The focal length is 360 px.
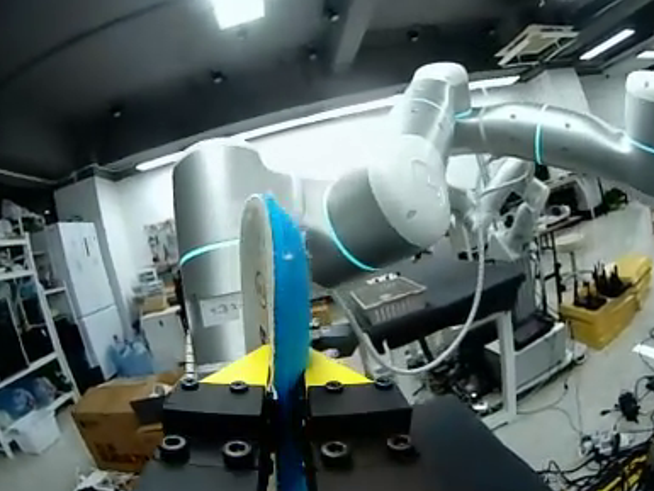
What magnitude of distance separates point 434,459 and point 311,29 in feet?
13.551

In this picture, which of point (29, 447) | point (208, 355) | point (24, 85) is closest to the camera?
point (208, 355)

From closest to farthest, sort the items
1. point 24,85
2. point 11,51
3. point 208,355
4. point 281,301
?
point 281,301 < point 208,355 < point 11,51 < point 24,85

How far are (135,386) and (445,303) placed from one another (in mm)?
1520

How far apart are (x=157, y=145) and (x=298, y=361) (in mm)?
4767

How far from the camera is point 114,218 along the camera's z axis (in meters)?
4.249

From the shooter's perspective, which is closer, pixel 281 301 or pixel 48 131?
pixel 281 301

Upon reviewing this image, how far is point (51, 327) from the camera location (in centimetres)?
263.4

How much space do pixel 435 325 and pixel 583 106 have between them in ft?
20.152

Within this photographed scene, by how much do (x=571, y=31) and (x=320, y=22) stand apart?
343.9cm

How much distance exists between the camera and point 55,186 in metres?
3.817

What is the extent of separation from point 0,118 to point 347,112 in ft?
14.384

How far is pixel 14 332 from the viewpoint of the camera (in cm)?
214.0

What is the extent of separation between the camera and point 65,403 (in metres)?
2.550

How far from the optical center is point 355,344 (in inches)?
67.37

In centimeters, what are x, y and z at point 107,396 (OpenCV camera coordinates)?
(-109.2, 80.8, 147.6)

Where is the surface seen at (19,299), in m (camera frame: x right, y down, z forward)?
(-2.826, 0.584, 2.414)

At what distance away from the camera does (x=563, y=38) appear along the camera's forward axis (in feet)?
12.066

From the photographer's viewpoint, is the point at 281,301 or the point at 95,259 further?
the point at 95,259

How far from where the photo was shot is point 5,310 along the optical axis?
212.1 cm

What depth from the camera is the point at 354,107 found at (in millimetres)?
4605

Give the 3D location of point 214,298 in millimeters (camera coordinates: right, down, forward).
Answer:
(-86, 42, 267)
